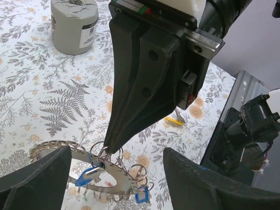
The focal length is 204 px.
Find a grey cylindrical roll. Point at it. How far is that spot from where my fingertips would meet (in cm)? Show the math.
Where the fingertips would meet: at (116, 151), depth ≈ 14.9 cm
Grey cylindrical roll: at (74, 23), depth ≈ 44.8 cm
Ahead = object depth - fingertip depth = 44.8 - 14.9 = 29.9 cm
Right of the fingertips ≈ -9.5 cm
Down from the fingertips ≈ -24.6 cm
Total distance = √(ahead² + right² + down²) = √(29.9² + (-9.5)² + (-24.6)²) = 39.9 cm
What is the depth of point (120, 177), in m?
0.238
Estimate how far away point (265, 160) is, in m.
0.522
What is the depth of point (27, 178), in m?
0.087
